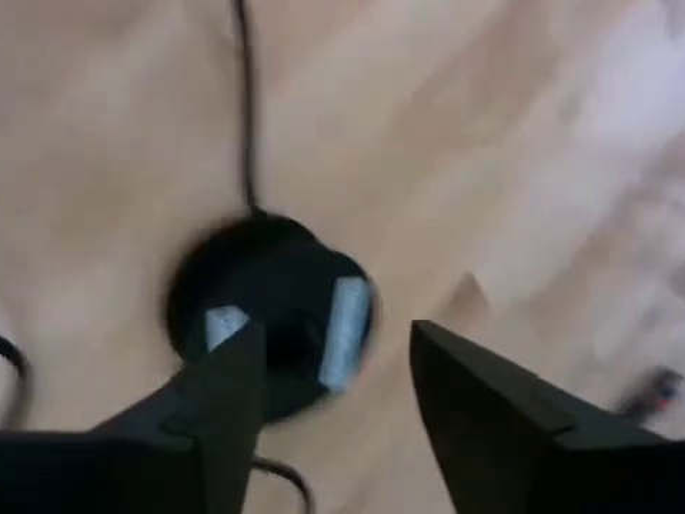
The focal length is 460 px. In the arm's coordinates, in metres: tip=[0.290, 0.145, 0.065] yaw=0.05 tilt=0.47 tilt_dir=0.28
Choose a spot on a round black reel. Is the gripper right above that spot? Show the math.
Round black reel: at (263, 276)
Spot straight below the gripper: (246, 279)
Gap right in the image ≈ 0.006 m
Gap up in the image ≈ 0.001 m
Image right, in the arm's axes = (cos(yaw), sin(yaw)) = (cos(0.05), sin(0.05)) = (0.999, 0.050)
Image up, in the arm's axes = (-sin(yaw), cos(yaw)) = (-0.050, 0.999)
Move = gap right × image right + gap up × image up = 0.006 × (0.999, 0.050) + 0.001 × (-0.050, 0.999) = (0.006, 0.001) m
Target = tip + move = (0.290, 0.145) + (0.006, 0.001) = (0.296, 0.146) m
Distance to move = √(0.006² + 0.001²) = 0.006 m
Lined up (within 0.02 m)? 0.006 < 0.02, so yes
